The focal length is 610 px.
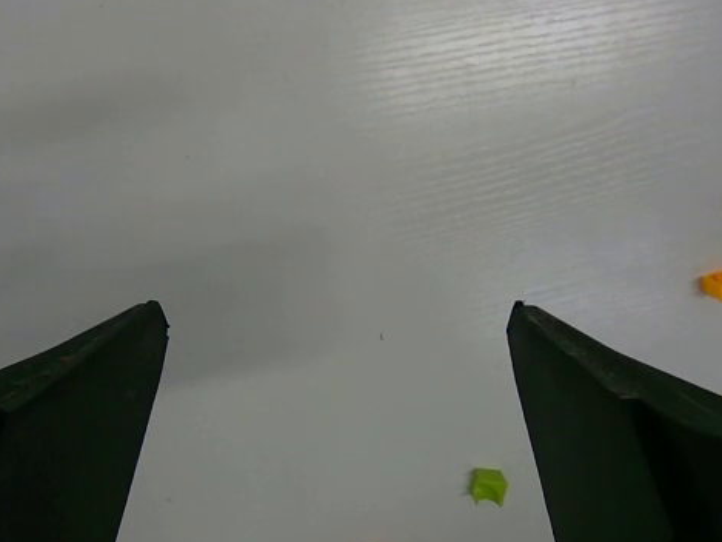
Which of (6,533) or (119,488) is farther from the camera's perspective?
(119,488)

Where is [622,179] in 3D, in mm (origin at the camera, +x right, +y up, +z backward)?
(137, 48, -312)

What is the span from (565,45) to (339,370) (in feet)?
0.657

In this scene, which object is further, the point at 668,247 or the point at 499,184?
the point at 668,247

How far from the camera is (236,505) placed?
1.110ft

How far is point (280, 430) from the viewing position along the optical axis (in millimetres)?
329

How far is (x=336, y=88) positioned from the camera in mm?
282

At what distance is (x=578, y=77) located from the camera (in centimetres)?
29.4

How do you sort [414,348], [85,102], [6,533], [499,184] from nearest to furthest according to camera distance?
[6,533] < [85,102] < [499,184] < [414,348]

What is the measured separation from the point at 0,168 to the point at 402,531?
287mm

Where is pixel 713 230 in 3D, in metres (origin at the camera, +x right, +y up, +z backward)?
(0.193, 0.022, -0.326)

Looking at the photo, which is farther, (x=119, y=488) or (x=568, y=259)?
(x=568, y=259)

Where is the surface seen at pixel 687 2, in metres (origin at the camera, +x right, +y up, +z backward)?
(0.162, 0.133, -0.290)

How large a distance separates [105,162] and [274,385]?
140 millimetres

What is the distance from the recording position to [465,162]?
0.299 m

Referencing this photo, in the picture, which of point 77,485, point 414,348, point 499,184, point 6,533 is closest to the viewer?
point 6,533

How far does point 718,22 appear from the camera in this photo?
295 millimetres

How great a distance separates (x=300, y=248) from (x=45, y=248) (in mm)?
122

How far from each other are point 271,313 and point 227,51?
129 mm

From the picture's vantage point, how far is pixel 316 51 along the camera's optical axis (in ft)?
0.907

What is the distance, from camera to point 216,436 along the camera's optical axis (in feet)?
1.067

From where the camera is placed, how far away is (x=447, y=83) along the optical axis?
0.288 metres

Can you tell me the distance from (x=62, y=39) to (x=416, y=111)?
164 mm
